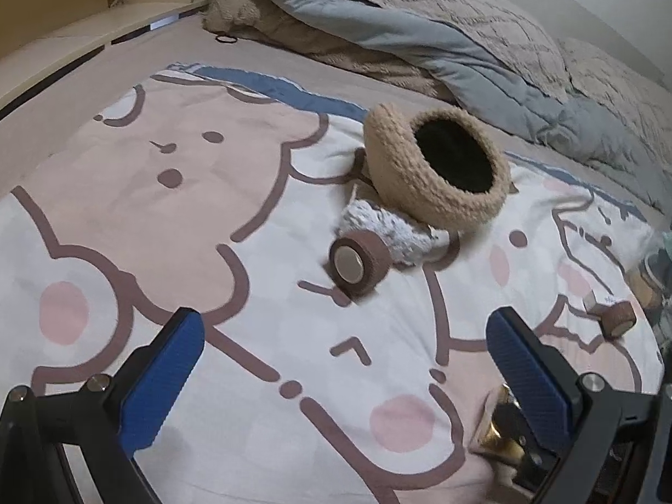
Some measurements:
* **the brown bandage roll at (359,258) observed depth:** 243 mm.
* **gripper opening for the brown bandage roll at (359,258):** 50 mm.
* **camera depth of the cartoon-print cover:** 174 mm.
